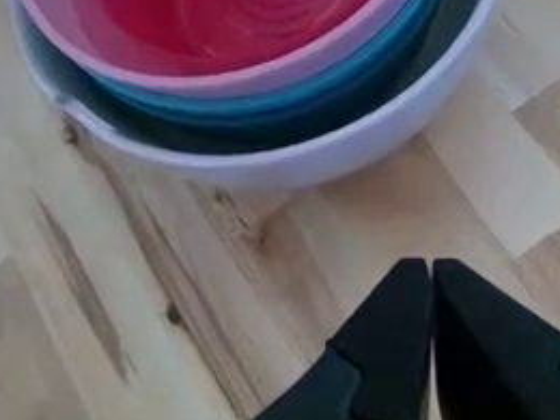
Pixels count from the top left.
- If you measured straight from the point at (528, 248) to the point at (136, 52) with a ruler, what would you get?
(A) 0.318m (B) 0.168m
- (B)
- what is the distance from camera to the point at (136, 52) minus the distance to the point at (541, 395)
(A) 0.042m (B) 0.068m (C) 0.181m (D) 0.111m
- (C)
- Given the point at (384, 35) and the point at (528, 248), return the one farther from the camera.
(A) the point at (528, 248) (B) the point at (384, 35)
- (A)
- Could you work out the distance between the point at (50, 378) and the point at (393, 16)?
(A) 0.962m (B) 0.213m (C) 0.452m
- (B)
